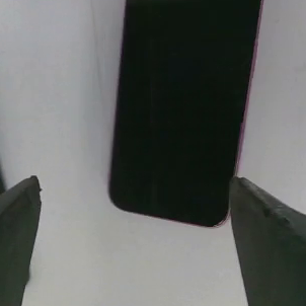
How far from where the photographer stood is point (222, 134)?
8.36 inches

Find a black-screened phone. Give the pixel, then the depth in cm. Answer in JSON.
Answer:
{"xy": [187, 82], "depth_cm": 21.0}

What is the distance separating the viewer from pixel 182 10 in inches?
7.99

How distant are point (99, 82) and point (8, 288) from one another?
0.445ft

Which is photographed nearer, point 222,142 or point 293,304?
point 293,304

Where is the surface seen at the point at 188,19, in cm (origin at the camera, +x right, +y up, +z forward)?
(1.8, 6.9, 20.4)

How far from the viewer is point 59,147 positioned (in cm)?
23.5

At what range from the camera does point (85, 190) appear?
237 millimetres

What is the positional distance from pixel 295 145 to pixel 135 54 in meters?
0.10

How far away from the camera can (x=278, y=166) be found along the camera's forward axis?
0.21m

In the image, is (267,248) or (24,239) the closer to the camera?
(267,248)

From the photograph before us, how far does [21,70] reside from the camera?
0.755 ft

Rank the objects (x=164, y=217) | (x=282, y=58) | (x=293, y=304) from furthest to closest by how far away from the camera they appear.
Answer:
1. (x=164, y=217)
2. (x=282, y=58)
3. (x=293, y=304)

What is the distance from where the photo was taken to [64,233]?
0.24 metres

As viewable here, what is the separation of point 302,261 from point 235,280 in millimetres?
153

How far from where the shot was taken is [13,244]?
11.7 cm

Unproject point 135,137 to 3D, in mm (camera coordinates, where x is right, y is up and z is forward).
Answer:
(-10, 9, 222)

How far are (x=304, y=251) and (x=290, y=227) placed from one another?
1.3cm
